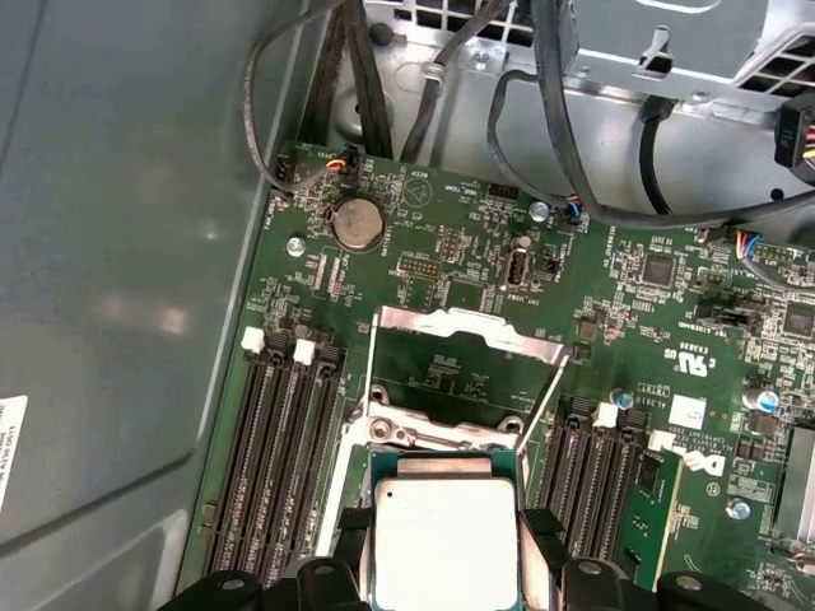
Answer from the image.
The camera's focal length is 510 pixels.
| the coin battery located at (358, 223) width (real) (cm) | 2.2 |
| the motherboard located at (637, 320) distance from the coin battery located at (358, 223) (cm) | 11.8 |
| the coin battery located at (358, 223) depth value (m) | 0.202 |
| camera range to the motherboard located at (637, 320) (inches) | 7.9 |
